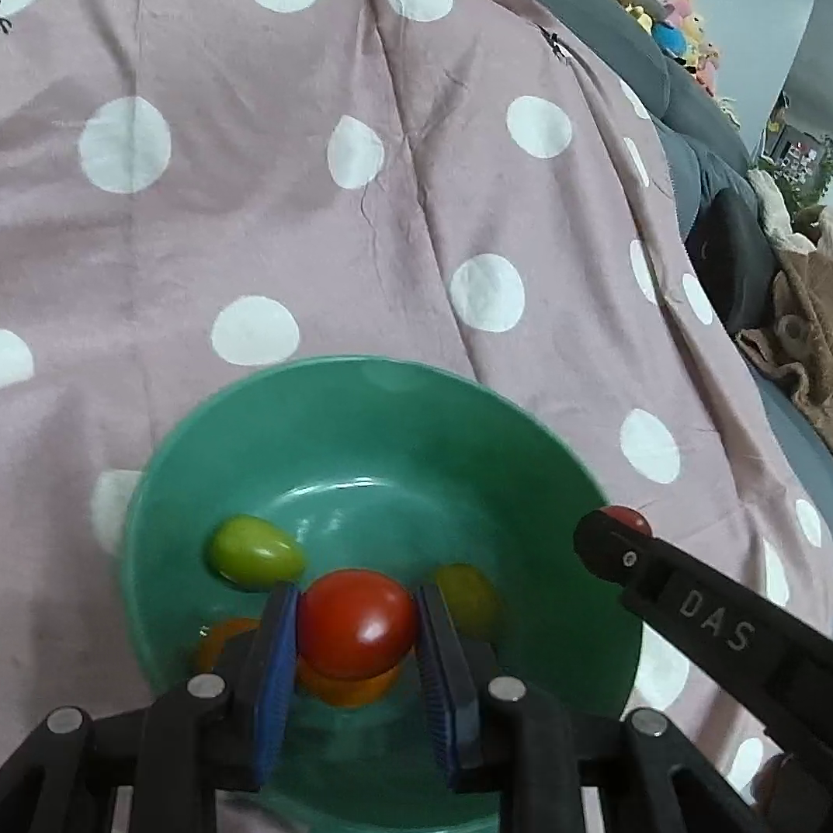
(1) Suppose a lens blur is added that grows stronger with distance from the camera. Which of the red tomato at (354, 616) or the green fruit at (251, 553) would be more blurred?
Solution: The green fruit.
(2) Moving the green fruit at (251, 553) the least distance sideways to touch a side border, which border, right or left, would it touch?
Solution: Left.
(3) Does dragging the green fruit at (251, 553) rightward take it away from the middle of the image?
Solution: No.
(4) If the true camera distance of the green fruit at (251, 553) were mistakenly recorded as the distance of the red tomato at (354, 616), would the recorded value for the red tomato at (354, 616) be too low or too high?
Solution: Too high.
